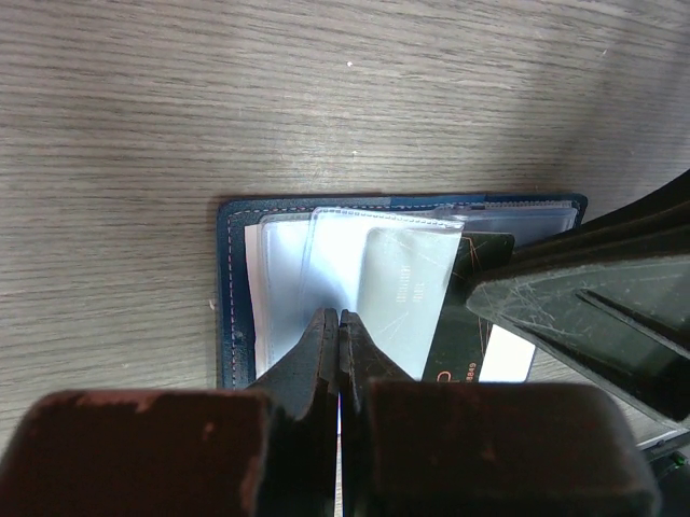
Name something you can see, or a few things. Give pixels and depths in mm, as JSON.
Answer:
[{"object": "holder", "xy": [232, 280], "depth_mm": 132}, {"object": "dark credit card", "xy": [466, 323], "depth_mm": 176}]

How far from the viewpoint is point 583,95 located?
0.164m

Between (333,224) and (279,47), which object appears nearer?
(279,47)

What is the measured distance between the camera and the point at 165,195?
4.60 inches

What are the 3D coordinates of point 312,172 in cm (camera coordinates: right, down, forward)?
(-1.1, -2.7, 13.2)

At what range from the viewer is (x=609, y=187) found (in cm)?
19.5

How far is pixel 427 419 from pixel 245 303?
112 mm

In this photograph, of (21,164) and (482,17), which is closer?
(21,164)

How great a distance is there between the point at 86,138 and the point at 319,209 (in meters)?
0.066

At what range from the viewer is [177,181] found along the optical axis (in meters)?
0.117

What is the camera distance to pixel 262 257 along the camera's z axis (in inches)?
5.24

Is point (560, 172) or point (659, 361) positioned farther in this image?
point (560, 172)

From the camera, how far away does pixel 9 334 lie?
11.5 cm

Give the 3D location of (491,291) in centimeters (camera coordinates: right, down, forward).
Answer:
(5.0, 1.1, 14.7)

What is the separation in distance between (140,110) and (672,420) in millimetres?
186

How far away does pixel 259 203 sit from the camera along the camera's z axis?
128mm

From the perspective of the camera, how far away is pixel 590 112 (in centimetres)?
16.9

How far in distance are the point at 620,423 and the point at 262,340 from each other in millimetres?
124
